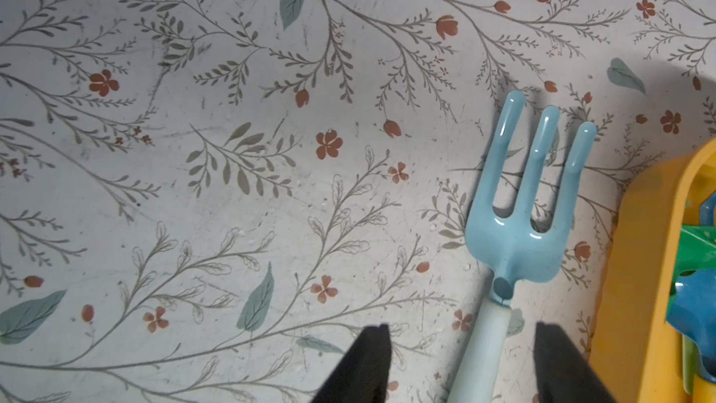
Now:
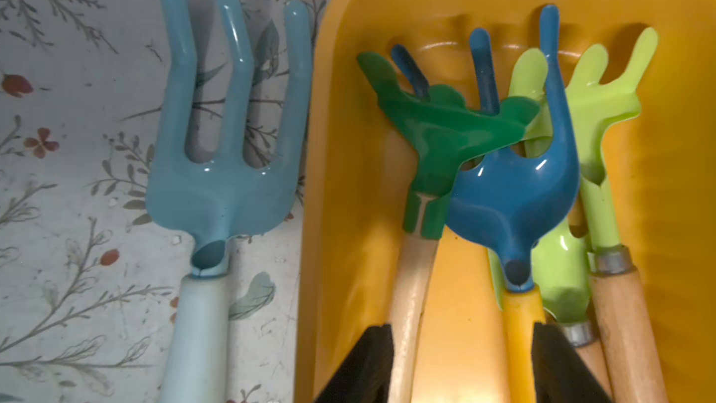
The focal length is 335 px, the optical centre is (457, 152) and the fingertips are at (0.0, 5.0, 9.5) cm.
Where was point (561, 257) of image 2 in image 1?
out of view
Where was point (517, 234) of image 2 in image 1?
[713, 336]
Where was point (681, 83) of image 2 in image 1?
out of view
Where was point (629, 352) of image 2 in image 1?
out of view
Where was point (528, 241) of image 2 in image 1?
out of view
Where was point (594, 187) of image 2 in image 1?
out of view
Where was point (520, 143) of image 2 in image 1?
out of view
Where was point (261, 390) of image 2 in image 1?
[501, 399]
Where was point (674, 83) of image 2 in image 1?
out of view
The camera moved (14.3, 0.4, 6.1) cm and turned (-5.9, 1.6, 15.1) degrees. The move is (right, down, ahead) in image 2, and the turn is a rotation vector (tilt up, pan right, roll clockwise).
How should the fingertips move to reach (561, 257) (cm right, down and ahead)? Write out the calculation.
Match in image 1: out of view, so can't triangulate
Estimated depth ~ 16.9 cm
Right of the camera ~ 5.3 cm
Down from the camera ~ 4.9 cm
From the fingertips = (right, down, depth) - fingertips = (5.3, 4.9, 16.9) - (0.0, 5.0, 9.5) = (5.3, -0.1, 7.4) cm
Would closing now pinch that exact spot? no
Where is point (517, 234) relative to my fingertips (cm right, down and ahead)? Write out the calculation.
Match in image 1: (713, 336)
Lens distortion: small
Without the rotation = (713, 336) rotated by (5.9, -1.6, -15.1) degrees = (721, 224)
Shift in x = 721 - 517 = 204 px
Pixels from centre = 721 - 457 = 264 px
Depth = (focal length * move right - pixels from centre * move ahead) / shift = (335 * 14.3 - 264 * 6.1) / 204 = (4790.5 - 1610.4) / 204 = 3180.1 / 204 = 15.6 cm
Right of the camera ~ 2.8 cm
Down from the camera ~ 3.5 cm
From the fingertips = (right, down, depth) - fingertips = (2.8, 3.5, 15.6) - (0.0, 5.0, 9.5) = (2.8, -1.5, 6.1) cm
Would closing now pinch that exact spot? no
